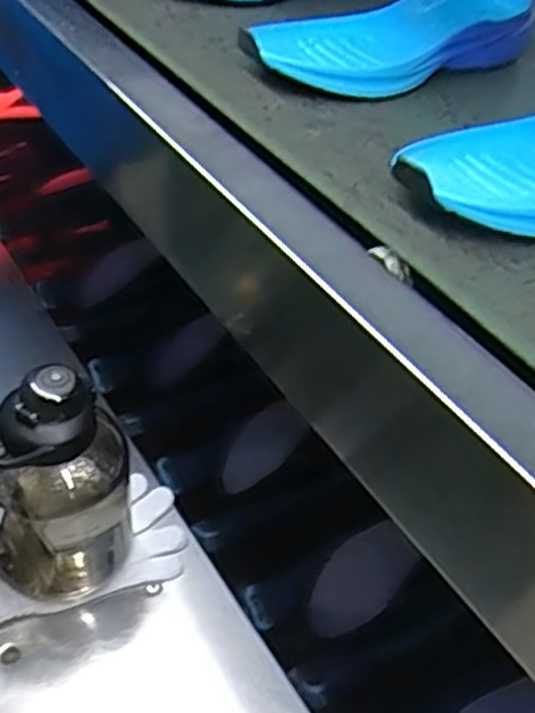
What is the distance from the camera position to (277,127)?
20.68 inches

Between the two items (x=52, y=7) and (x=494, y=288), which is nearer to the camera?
(x=494, y=288)

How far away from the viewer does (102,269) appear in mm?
1044

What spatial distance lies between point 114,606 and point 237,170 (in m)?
0.427

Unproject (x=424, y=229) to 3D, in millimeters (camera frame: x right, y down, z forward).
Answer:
(90, -72, 444)

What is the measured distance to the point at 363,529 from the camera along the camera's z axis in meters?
0.779

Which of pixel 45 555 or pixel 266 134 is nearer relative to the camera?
pixel 266 134

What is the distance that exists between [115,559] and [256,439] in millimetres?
225

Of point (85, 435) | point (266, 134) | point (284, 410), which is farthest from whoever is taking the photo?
point (284, 410)

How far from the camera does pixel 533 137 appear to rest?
50.0cm

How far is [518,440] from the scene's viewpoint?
0.328 meters

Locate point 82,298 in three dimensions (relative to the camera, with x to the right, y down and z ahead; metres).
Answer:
(-0.250, -0.078, 1.033)

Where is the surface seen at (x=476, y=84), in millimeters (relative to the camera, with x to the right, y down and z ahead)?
(162, -211, 607)

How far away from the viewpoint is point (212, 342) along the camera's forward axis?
38.70 inches

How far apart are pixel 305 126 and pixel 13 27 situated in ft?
0.989

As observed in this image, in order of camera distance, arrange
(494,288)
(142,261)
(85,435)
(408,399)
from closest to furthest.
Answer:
(494,288) → (85,435) → (408,399) → (142,261)

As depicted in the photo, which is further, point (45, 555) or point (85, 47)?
point (45, 555)

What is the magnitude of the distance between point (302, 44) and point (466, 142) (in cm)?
16.6

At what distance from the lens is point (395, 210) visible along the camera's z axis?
1.512 feet

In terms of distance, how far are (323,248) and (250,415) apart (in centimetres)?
48.8

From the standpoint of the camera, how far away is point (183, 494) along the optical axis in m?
0.842

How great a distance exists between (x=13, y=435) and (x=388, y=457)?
379 millimetres

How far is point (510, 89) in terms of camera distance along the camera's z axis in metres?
0.619
